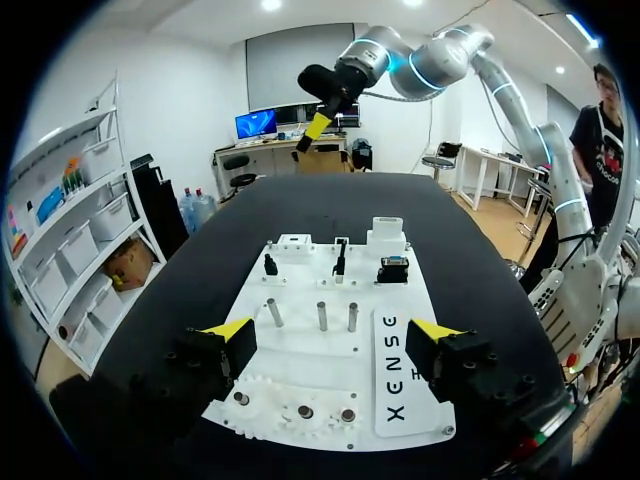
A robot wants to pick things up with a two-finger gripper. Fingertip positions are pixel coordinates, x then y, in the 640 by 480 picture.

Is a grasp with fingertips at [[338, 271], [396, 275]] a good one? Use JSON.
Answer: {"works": false, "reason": "finger_hits_object"}

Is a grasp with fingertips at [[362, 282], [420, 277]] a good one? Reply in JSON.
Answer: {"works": true}

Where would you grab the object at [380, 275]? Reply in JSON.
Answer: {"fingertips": [[362, 278], [418, 274]]}

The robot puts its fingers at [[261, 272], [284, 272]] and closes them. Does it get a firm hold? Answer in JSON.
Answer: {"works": true}

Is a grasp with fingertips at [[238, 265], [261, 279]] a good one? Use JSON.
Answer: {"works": false, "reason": "misses"}

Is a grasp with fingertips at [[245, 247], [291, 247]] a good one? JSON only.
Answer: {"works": false, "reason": "finger_hits_object"}

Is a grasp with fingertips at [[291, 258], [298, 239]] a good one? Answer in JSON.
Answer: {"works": true}

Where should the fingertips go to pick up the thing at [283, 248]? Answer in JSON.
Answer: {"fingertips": [[268, 251], [320, 251]]}

